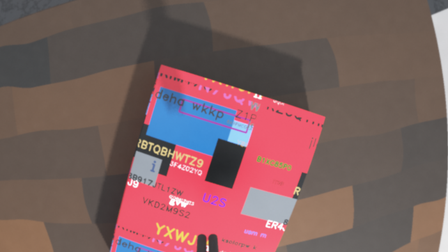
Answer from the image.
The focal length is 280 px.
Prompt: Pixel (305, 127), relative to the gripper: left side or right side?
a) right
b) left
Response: a

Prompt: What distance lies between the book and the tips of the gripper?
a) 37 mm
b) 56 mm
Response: b

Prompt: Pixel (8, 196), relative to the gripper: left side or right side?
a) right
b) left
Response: b

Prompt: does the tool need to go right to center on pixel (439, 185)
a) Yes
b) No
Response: a

